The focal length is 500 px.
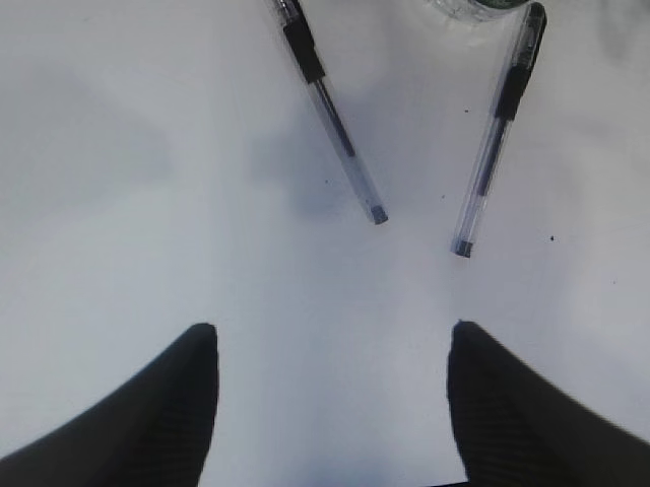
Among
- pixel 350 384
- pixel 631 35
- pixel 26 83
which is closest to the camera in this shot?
pixel 26 83

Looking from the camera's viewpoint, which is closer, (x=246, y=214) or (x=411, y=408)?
(x=246, y=214)

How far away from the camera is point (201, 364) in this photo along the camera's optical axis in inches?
4.04

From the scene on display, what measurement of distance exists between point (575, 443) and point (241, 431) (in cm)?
22.4

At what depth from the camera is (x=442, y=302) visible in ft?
0.955

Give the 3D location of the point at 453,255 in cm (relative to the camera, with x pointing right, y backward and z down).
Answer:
(7.4, -29.1, 1.6)

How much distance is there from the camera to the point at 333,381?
0.277 meters

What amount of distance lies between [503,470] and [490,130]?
234mm

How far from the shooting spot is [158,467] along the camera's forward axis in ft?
0.266

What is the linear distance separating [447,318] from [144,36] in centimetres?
22.0

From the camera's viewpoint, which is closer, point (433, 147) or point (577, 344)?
point (433, 147)

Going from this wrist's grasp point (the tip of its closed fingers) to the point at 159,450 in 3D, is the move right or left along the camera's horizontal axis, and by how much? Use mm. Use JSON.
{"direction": "left", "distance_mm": 29}

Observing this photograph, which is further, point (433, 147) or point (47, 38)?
point (433, 147)

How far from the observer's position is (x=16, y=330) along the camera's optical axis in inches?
9.30

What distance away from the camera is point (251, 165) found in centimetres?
25.9

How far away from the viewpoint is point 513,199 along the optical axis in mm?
299

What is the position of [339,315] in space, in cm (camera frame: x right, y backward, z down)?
(0.8, -27.6, 4.9)

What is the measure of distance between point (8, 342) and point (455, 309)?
23.2 centimetres

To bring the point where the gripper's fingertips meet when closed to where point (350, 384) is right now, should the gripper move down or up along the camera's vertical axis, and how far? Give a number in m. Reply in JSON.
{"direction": "down", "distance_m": 0.056}

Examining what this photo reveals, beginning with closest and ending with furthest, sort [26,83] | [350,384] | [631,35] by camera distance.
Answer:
[26,83]
[350,384]
[631,35]

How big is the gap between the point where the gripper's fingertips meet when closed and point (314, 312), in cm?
15.3

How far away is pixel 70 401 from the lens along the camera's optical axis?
0.244 m

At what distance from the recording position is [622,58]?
313mm

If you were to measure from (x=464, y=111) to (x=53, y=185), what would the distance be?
219 millimetres

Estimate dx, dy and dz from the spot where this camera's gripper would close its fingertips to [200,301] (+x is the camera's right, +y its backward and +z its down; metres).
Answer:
(-0.066, -0.136, 0.007)

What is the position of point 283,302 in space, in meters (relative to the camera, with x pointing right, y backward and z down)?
(-0.022, -0.267, 0.041)

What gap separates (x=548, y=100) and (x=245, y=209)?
0.631 ft
